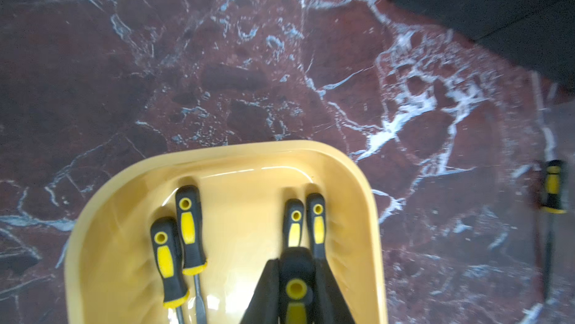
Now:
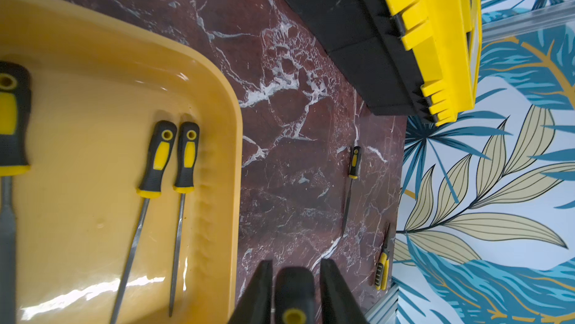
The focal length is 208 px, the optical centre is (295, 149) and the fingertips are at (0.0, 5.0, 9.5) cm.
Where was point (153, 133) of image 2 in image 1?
[284, 213]
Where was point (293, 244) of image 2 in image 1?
[459, 316]
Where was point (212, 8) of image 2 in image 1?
[319, 63]
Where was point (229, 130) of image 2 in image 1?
[356, 201]
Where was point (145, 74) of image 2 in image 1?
[268, 160]
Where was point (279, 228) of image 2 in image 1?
[434, 295]
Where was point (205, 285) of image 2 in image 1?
out of view
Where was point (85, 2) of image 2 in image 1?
[222, 112]
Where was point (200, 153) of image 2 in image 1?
[328, 224]
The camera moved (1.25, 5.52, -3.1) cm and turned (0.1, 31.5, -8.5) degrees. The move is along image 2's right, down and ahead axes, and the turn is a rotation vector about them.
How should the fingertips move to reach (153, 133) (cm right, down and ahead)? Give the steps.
Match in image 1: (284, 213)
Lens distortion: small
Without the rotation = (284, 213) rotated by (-0.1, -31.5, 8.5) degrees = (139, 215)
Shift in y = 215 − 133 = 82 px
Pixels from centre = 215 − 149 = 66 px
Depth = (focal length × move down − pixels from centre × move ahead) / shift = (208 × 5.52 − 66 × (-3.1)) / 82 = (1148.16 − (-204.6)) / 82 = 1352.76 / 82 = 16.5 cm
Right of the camera = (x − centre x) × depth / focal length = (153 − 295) × 16.5 / 208 = -11.3 cm
Down from the camera = (y − centre y) × depth / focal length = (133 − 149) × 16.5 / 208 = -1.3 cm
From the fingertips = (right, down, depth) − fingertips = (-11.3, -1.3, 16.5) − (0.0, 5.0, 9.5) = (-11.3, -6.3, 7.0) cm
Would closing now pinch that exact spot? no
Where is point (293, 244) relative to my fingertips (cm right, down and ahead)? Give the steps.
Match in image 1: (459, 316)
Lens distortion: small
Without the rotation = (459, 316) rotated by (-0.1, -31.5, 8.5) degrees = (300, 296)
Shift in y = 296 − 244 = 52 px
Pixels from centre = 296 − 149 = 147 px
Depth = (focal length × move down − pixels from centre × move ahead) / shift = (208 × 5.52 − 147 × (-3.1)) / 52 = (1148.16 − (-455.7)) / 52 = 1603.86 / 52 = 30.8 cm
Right of the camera ≈ -0.3 cm
Down from the camera ≈ 13.1 cm
From the fingertips = (right, down, depth) − fingertips = (-0.3, 13.1, 30.8) − (0.0, 5.0, 9.5) = (-0.3, 8.1, 21.3) cm
Would closing now pinch that exact spot? no
